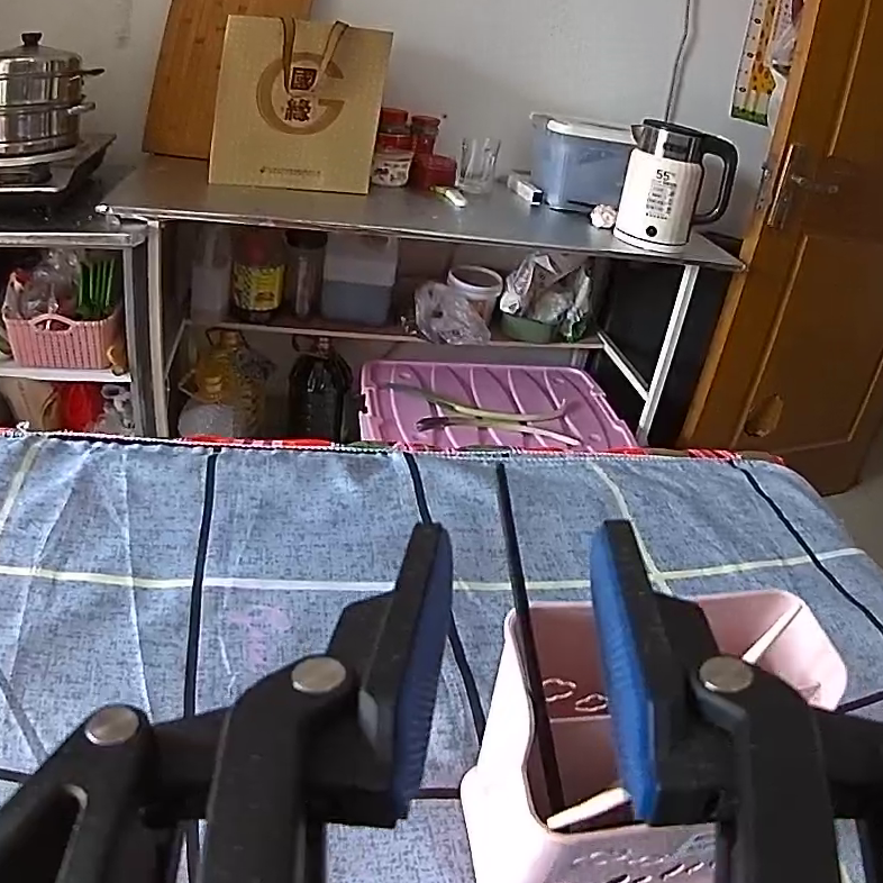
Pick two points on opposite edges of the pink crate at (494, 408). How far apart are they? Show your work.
Real size ~ 53.5 cm
Opposite edges: (360, 403), (610, 406)
Size in pixels = sqrt((610 - 360)**2 + (406 - 403)**2) = 250 px
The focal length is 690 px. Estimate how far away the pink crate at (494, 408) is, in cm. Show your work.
Distance from the camera = focal length * real size / size in pixels = 690 * 53.5 / 250 = 147.7 cm
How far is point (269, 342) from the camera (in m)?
1.52
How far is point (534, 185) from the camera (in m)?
1.50
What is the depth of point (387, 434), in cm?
127.2
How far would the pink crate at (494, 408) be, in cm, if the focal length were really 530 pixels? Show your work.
Distance from the camera = focal length * real size / size in pixels = 530 * 53.5 / 250 = 113.4 cm
